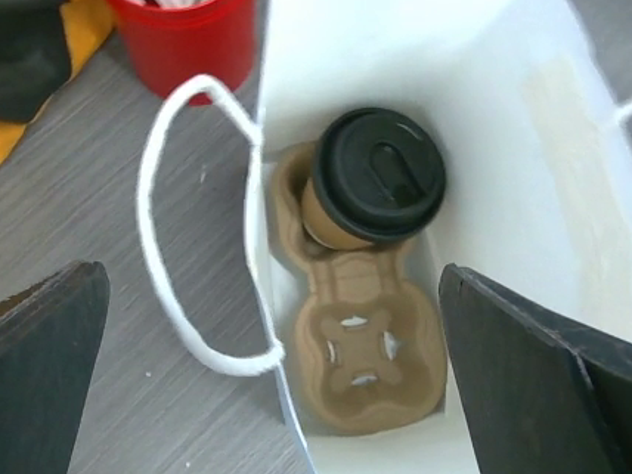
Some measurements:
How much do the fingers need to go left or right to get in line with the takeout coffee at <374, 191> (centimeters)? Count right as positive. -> 5.8
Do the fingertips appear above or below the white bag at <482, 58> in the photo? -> Below.
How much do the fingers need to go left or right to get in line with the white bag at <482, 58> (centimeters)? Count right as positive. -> 10.2
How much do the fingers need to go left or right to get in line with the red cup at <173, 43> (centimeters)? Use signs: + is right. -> -6.9
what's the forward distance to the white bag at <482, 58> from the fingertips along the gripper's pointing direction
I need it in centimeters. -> 15.5
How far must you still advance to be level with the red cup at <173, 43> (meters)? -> 0.247
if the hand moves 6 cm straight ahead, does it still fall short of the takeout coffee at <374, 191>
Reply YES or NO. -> YES.
